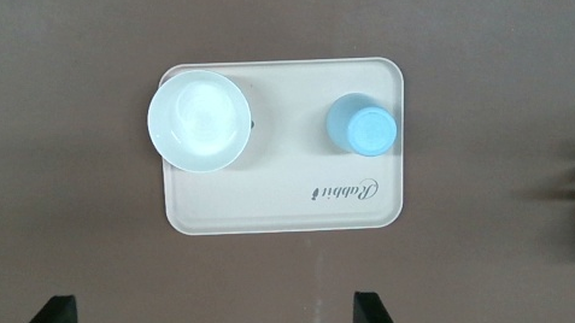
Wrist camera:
Prompt: Would the test x > width / 2 evaluate to true for the white bowl located at <199, 115>?
Response: No

Prompt: Suppose the image were accidentally flipped left-to-right. On which side of centre would the white bowl located at <199, 115> then be, right or left?
Response: Right

